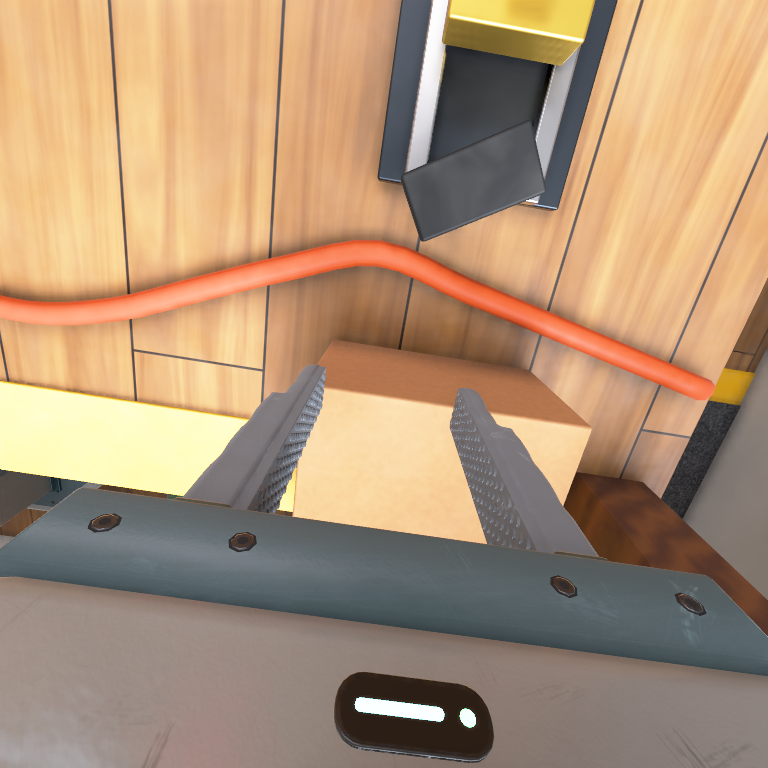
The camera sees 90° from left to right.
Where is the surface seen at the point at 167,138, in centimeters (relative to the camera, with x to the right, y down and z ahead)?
(-16.5, -18.7, 29.3)

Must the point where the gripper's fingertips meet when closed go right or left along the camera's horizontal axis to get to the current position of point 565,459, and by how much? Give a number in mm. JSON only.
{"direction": "right", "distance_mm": 113}

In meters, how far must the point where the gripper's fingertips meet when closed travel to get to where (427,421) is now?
0.041

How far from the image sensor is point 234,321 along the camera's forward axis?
13.35 inches

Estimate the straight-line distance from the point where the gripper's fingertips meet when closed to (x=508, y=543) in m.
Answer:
0.110

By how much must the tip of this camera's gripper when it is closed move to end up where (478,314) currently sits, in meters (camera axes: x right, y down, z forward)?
(0.079, -0.067, 0.124)

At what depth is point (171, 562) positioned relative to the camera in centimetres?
6.2

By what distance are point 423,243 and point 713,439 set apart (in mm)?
1317

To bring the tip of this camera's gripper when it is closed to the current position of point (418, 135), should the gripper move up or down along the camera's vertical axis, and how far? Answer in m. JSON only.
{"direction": "up", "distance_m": 0.180}

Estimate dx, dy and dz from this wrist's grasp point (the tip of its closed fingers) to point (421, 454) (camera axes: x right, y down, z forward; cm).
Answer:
(2.1, 3.8, 3.7)

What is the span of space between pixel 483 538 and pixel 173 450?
0.302 metres

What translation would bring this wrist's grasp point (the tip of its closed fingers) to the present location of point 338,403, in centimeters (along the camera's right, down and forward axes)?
(-3.1, 0.5, 2.7)

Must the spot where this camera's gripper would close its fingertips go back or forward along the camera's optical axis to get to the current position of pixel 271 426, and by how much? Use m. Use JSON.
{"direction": "back", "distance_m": 0.078}

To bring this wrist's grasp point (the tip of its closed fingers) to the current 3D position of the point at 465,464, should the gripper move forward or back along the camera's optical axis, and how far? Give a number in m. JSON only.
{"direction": "back", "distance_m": 0.040}

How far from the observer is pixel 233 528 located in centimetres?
7.1

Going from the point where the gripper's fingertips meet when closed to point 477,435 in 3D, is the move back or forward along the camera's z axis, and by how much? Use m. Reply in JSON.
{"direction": "back", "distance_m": 0.052}

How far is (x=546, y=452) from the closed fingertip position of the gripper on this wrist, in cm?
11.2

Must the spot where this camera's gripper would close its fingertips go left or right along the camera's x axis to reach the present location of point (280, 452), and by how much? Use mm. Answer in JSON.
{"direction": "left", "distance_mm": 35}

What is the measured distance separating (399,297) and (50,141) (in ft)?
0.965

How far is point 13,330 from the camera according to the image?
0.347 m
